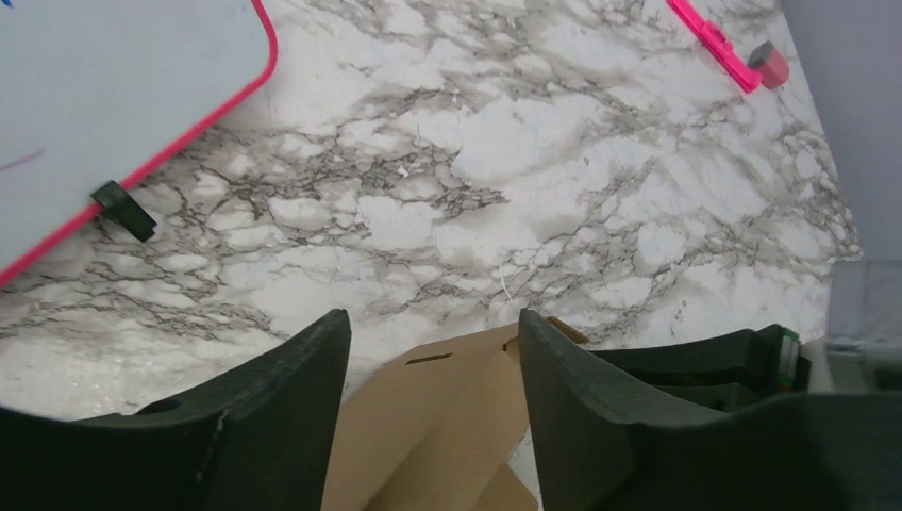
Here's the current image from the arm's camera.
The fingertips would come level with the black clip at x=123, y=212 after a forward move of 0.092m.
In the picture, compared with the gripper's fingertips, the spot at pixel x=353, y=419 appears lower.
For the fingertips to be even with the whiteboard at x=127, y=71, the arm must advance 0.138m.
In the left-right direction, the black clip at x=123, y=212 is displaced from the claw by 0.164m left.
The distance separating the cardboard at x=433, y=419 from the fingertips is 0.047m.
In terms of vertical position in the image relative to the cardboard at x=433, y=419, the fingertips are further up.
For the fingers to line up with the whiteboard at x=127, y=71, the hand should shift 0.155m left.
